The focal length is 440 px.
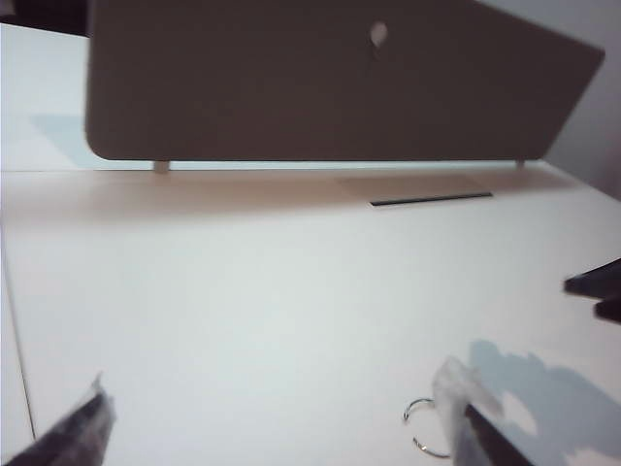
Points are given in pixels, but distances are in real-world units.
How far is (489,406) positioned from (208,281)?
31.0 cm

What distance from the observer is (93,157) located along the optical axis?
619mm

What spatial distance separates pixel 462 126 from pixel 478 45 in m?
0.175

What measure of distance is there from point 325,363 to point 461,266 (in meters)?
0.318

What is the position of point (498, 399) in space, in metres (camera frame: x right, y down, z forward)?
(0.179, 0.165, 0.441)

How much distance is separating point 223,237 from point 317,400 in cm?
24.7

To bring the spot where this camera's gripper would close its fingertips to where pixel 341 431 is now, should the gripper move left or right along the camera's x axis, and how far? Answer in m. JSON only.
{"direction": "right", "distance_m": 0.027}

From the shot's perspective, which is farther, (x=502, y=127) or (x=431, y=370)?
(x=502, y=127)

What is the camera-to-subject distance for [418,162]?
3.242 feet

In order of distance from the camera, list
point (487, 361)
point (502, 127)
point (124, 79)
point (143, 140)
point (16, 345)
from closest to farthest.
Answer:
point (16, 345) < point (487, 361) < point (124, 79) < point (143, 140) < point (502, 127)

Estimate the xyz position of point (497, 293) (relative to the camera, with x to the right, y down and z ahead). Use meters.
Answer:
(0.248, 0.083, 0.613)

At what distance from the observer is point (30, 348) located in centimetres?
34.7

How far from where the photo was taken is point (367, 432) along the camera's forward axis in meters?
0.367

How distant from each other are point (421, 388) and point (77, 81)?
32.17 inches

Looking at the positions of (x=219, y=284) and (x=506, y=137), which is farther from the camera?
(x=506, y=137)

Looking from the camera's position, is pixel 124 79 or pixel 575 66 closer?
pixel 124 79

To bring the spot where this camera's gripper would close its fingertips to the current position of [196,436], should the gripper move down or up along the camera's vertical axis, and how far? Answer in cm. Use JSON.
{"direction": "down", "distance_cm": 11.0}

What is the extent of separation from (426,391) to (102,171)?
49.2 cm

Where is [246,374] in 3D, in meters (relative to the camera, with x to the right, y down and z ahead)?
(-0.062, 0.122, 0.383)

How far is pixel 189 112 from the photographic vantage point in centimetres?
60.0

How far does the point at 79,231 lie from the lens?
1.575 ft

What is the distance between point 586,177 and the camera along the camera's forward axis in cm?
131.9

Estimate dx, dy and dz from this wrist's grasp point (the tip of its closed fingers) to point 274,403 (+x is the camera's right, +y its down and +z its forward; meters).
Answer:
(-0.028, 0.102, 0.272)

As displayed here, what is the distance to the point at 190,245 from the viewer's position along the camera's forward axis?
20.31 inches

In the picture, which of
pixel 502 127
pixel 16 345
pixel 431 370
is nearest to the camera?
pixel 16 345

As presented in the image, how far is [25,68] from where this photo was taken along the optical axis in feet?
2.694

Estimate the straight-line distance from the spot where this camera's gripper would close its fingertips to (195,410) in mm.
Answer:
279
